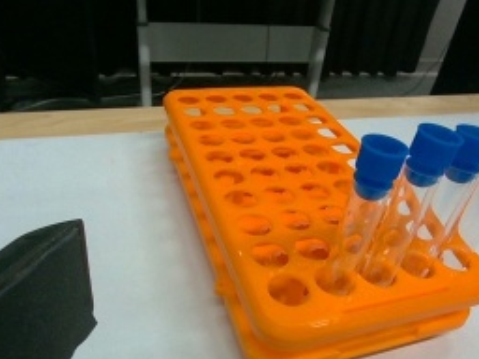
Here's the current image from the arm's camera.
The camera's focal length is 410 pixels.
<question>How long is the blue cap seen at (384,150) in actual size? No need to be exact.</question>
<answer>The longest measurement of the blue cap seen at (384,150) is around 2 centimeters.</answer>
